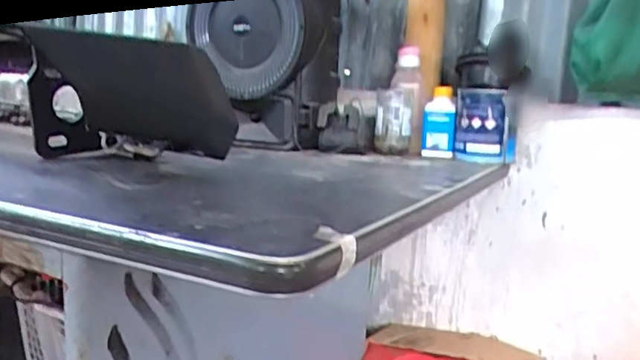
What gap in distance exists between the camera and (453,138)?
109.4cm

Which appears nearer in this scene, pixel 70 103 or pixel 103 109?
pixel 103 109

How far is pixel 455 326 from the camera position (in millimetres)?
1174

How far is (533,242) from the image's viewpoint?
3.710 ft

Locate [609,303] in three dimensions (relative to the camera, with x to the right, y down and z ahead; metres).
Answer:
(0.534, 0.228, 1.078)

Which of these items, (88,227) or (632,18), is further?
(632,18)

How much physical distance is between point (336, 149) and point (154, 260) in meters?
0.637

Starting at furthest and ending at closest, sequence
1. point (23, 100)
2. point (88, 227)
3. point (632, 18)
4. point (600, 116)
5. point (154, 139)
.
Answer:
1. point (23, 100)
2. point (600, 116)
3. point (632, 18)
4. point (154, 139)
5. point (88, 227)

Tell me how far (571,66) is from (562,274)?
0.394 m

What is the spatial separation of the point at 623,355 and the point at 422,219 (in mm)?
663

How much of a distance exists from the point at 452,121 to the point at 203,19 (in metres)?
0.505

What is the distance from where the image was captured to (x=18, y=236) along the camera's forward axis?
1.727ft

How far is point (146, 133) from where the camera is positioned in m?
0.728

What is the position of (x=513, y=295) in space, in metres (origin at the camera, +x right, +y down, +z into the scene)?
(0.380, 0.228, 1.150)

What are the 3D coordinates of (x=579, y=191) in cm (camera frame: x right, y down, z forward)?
(48.0, 2.1, 108.0)

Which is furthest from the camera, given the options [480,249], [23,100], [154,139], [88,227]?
[23,100]

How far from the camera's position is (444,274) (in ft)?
3.889

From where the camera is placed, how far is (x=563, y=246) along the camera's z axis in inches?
43.97

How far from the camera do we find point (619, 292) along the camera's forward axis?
3.508 feet

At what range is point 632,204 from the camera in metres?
1.062

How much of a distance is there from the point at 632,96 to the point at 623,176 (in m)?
0.144

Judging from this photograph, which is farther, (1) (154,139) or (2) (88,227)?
(1) (154,139)
